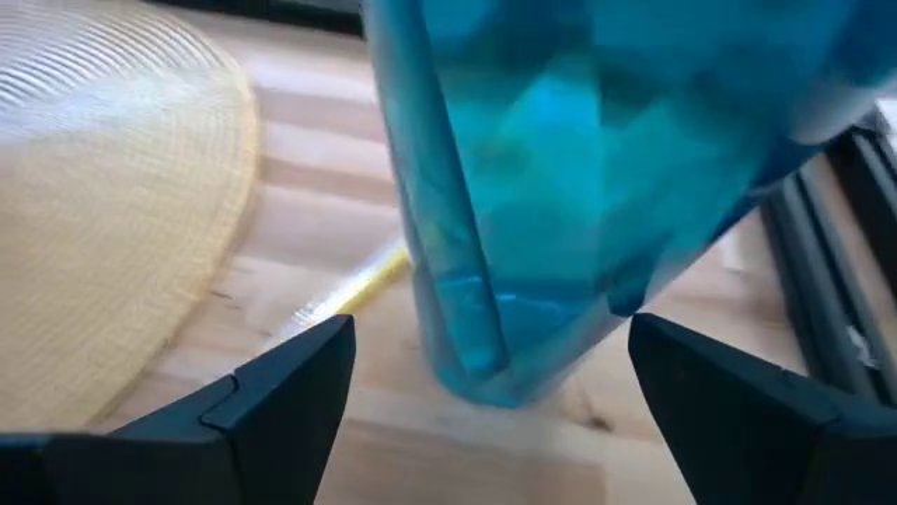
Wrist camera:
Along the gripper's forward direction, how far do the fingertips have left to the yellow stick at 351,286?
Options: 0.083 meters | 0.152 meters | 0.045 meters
0.083 meters
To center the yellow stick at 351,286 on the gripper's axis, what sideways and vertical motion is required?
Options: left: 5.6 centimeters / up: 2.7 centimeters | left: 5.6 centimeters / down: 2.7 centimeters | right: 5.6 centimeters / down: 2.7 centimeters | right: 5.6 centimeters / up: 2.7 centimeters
left: 5.6 centimeters / down: 2.7 centimeters
